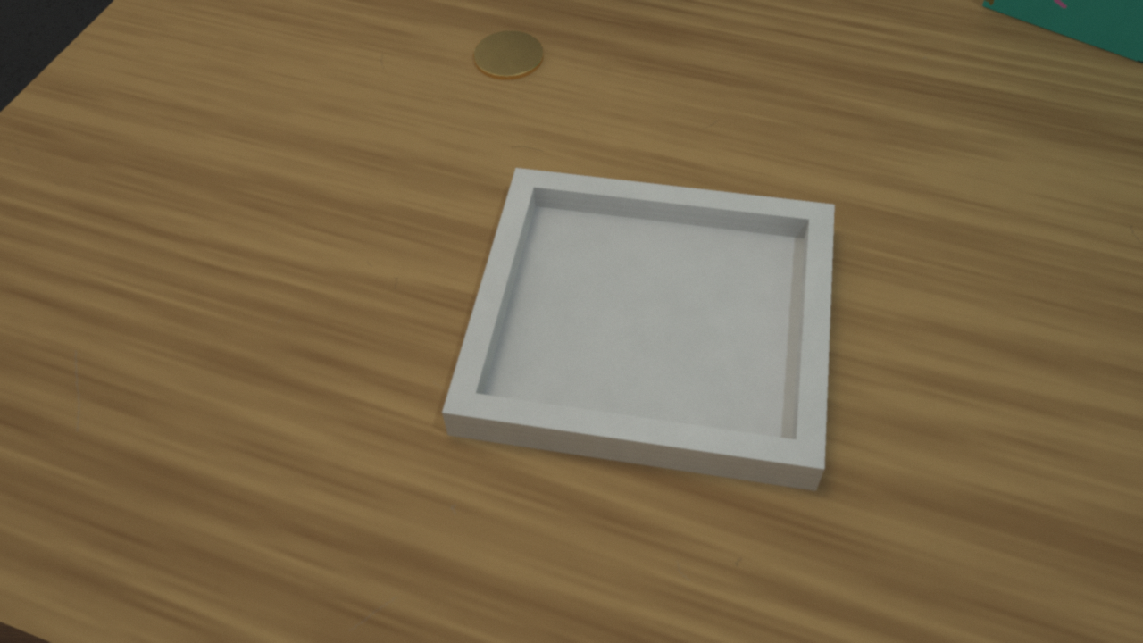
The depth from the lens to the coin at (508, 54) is 0.335 m.
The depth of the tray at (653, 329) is 0.265 m.
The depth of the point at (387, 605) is 0.225 m.
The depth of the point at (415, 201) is 0.299 m.
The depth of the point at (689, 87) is 0.326 m.
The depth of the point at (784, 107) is 0.319 m.
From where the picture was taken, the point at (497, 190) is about 0.300 m away.
